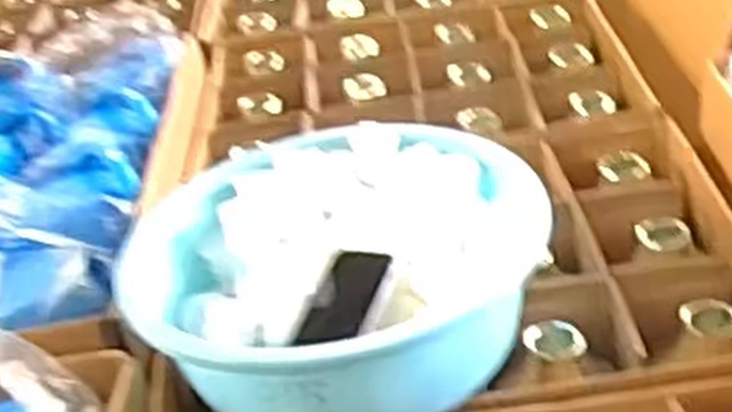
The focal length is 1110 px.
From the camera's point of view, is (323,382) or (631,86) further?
(631,86)

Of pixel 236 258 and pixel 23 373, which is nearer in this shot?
pixel 23 373

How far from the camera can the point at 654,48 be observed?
164.1 centimetres

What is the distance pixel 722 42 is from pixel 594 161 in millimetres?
264

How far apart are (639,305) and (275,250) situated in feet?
1.142

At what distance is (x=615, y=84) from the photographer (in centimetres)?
144.7

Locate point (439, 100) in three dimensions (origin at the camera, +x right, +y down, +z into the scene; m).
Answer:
(0.099, -0.142, 1.489)

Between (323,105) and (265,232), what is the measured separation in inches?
19.47

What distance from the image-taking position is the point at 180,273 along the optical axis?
3.362 feet

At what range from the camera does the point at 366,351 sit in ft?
2.927

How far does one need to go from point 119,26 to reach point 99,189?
372mm

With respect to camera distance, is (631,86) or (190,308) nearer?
(190,308)

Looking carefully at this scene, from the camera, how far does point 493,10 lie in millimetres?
1690

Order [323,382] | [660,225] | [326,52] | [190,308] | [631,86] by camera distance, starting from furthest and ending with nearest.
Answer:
[326,52], [631,86], [660,225], [190,308], [323,382]

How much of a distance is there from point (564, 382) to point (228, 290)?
0.317 meters

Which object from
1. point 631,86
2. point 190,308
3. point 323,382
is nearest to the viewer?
point 323,382

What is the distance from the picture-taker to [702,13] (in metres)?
1.447

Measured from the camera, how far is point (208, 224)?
3.501 feet

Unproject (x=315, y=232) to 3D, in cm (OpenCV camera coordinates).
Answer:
(-4.7, 2.5, 106.5)

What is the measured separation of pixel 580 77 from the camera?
1.459 metres

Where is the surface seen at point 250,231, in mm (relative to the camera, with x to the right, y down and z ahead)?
(-109, 24, 1071)

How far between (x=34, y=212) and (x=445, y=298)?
1.630ft

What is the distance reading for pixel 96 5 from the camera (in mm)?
2084
